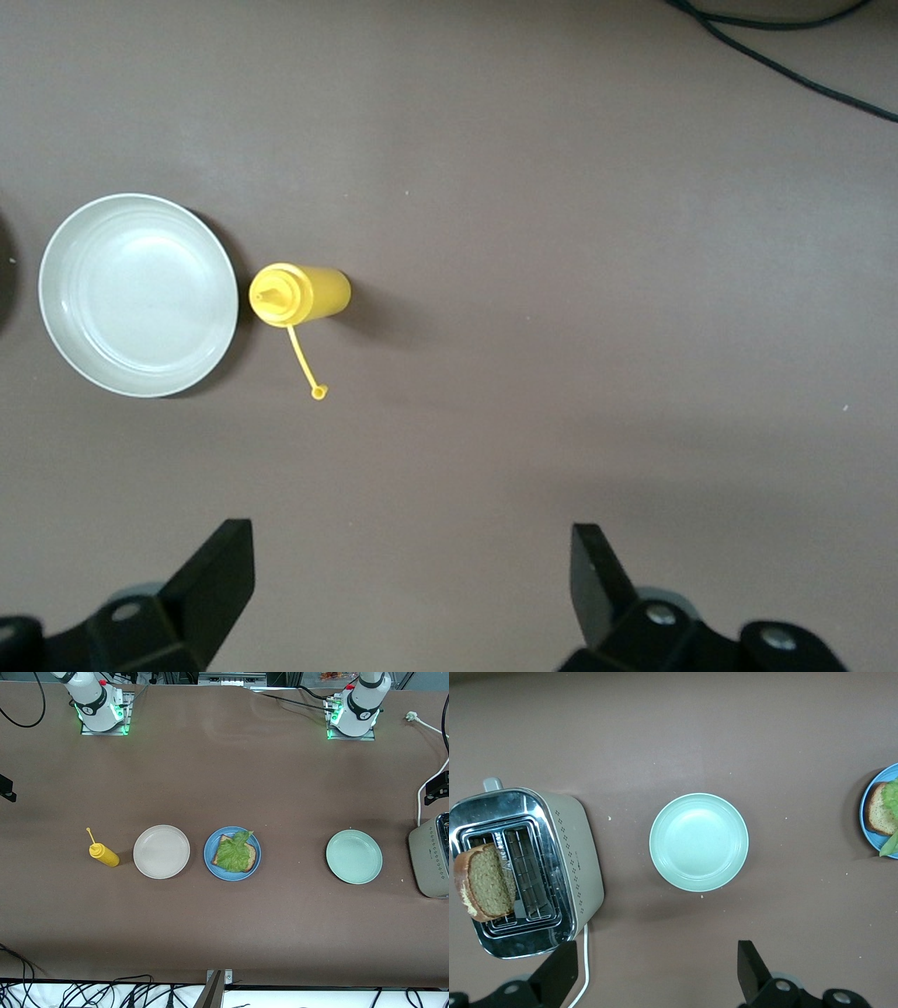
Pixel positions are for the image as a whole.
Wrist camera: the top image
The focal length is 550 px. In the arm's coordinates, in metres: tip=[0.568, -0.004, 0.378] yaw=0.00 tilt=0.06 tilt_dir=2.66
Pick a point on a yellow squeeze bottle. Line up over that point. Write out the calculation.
Yellow squeeze bottle: pixel (304, 294)
Spot straight below the gripper: (456, 362)
Error right in the picture ≈ -0.113 m
Error up in the picture ≈ 0.071 m
Picture right, in the arm's axes = (cos(yaw), sin(yaw)) = (cos(0.00), sin(0.00)) = (1.000, 0.000)
Picture up, in the arm's axes = (-sin(yaw), cos(yaw)) = (0.000, 1.000)
Move = error right · picture right + error up · picture up = -0.113 · (1.000, 0.000) + 0.071 · (0.000, 1.000) = (-0.113, 0.071) m
Target = tip + move = (0.568, -0.004) + (-0.113, 0.071) = (0.455, 0.067) m
Length of the move = √((-0.113)² + 0.071²) = 0.133 m
Lined up to begin with (within 0.02 m)? 0.133 ≥ 0.02, so no
